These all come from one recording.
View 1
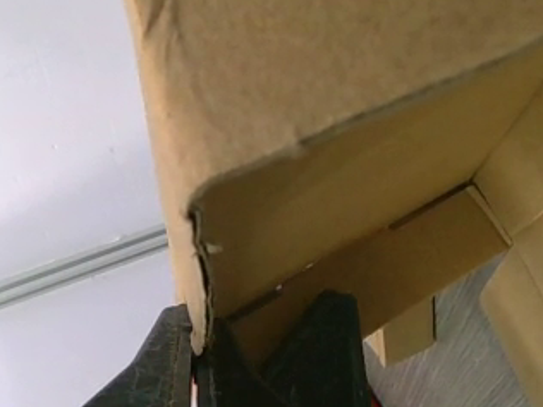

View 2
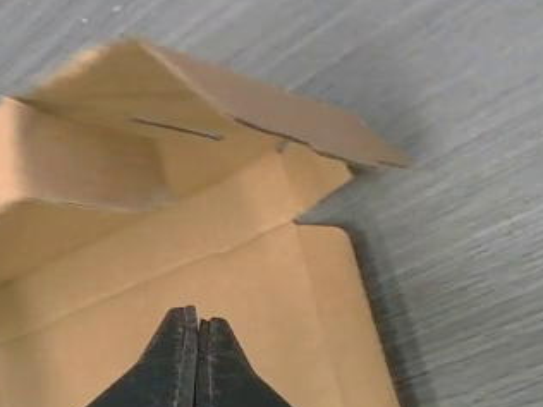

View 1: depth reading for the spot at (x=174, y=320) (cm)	13.7
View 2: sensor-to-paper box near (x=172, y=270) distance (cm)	28.8
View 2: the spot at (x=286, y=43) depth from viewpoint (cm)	27.6
